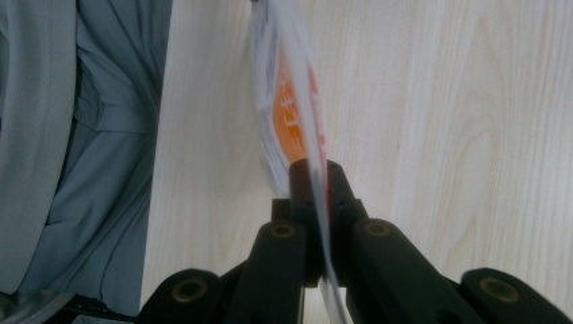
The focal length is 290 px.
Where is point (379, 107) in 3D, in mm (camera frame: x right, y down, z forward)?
(75, -44, 236)

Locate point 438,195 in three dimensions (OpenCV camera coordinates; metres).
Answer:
(0.126, 0.028, 0.241)

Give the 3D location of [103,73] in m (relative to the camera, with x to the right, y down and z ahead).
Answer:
(-0.158, -0.077, 0.253)

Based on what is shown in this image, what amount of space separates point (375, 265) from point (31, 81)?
289 millimetres

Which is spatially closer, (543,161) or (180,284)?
(180,284)

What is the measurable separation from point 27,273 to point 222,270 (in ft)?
0.654

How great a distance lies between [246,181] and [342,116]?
0.304 ft

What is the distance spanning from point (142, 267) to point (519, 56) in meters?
0.392

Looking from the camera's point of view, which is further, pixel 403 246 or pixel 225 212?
pixel 225 212

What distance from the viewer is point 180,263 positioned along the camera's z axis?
237 mm

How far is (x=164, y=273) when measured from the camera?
23.7 cm

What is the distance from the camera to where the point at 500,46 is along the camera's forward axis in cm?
23.7

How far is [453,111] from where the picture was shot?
0.238m

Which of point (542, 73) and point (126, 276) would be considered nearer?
point (542, 73)

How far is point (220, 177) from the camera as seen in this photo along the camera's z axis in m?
0.234

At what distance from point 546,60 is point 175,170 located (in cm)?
31.4

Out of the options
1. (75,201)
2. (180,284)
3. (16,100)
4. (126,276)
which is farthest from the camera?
(126,276)

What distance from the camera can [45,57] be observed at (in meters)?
0.234

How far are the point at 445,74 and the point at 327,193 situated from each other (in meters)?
0.204

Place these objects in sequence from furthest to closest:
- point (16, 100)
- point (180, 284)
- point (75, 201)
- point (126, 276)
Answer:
point (126, 276) > point (75, 201) > point (16, 100) > point (180, 284)

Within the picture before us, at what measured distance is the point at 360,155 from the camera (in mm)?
237

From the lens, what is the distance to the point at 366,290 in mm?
62

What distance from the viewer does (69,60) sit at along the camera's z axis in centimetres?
24.1
